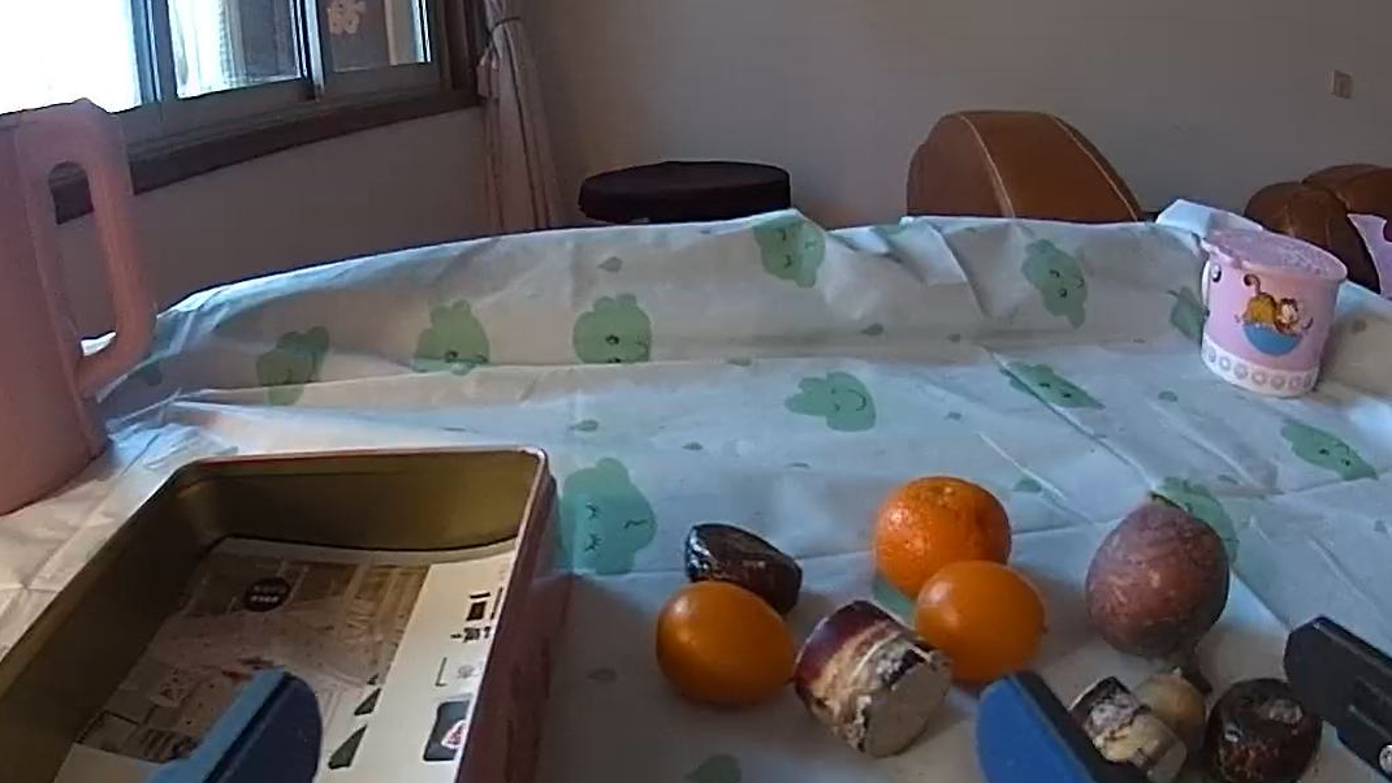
### To line the pink cartoon cup up horizontally with the small smooth orange at 722,644 in the image, which way should it not slide, left or right?
Right

### Counting objects from the left edge of the photo, would the pink cartoon cup be counted before the small smooth orange at 722,644?
No

### Assuming they are the same real size, which would fill less of this camera's frame, the pink cartoon cup or the small smooth orange at 722,644?
The pink cartoon cup

### Scanning this photo from top to bottom, which do you reach first, the small smooth orange at 722,644 or the pink cartoon cup?
The pink cartoon cup

### Is the claim 'the pink cartoon cup is nearer the camera than the small smooth orange at 722,644' true?
No

